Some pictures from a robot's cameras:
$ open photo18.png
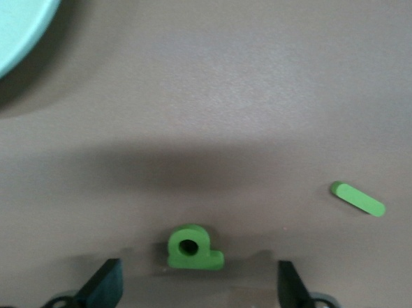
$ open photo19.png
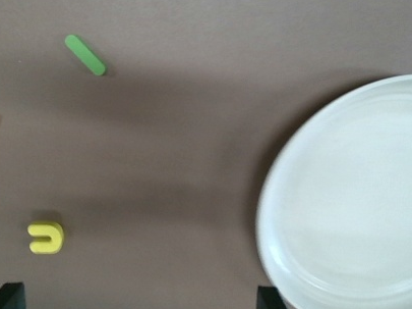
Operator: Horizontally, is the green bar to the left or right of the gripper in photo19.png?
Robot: left
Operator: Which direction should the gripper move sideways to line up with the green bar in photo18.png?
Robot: right
